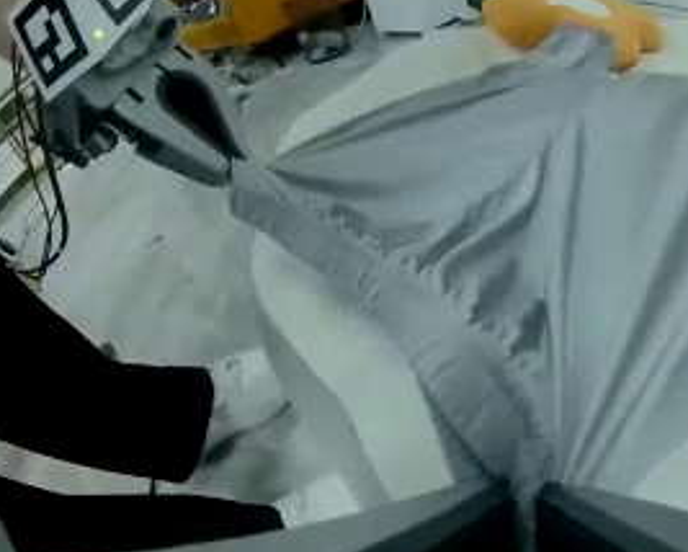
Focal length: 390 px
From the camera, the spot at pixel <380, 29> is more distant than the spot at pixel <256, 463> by 107 cm.
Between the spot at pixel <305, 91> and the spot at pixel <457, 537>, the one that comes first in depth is the spot at pixel <457, 537>.
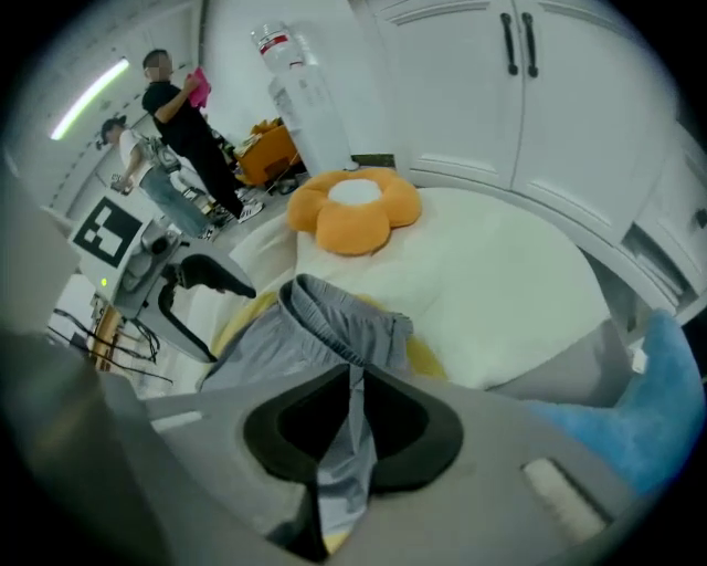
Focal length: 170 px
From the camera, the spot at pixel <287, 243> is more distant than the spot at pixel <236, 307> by 9 cm.
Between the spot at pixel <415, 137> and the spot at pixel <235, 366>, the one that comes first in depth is the spot at pixel <235, 366>.
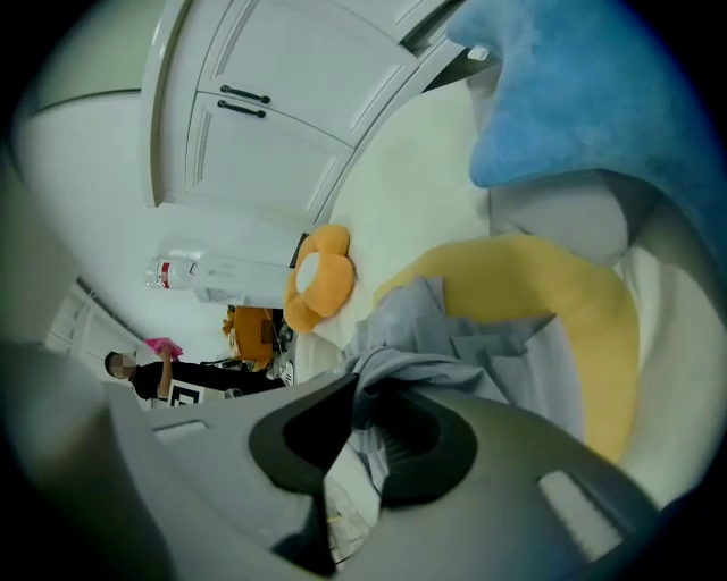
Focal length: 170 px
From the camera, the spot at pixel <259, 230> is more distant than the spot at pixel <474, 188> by 88 cm.
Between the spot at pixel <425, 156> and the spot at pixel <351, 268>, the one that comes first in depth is the spot at pixel <425, 156>.
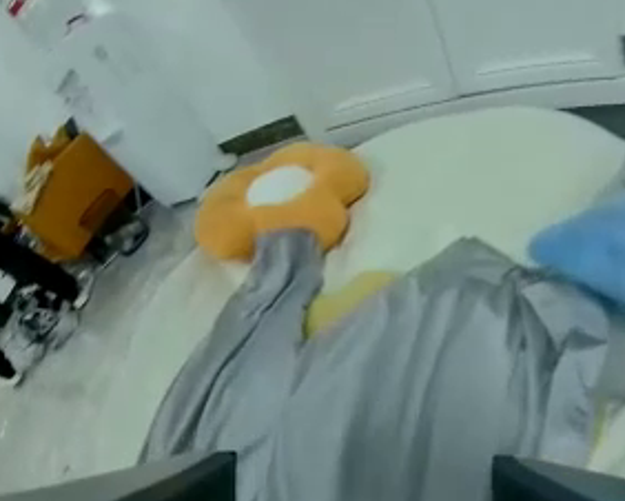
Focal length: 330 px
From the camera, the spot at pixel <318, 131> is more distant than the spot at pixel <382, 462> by 56 cm.
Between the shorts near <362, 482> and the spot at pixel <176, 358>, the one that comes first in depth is the shorts near <362, 482>.
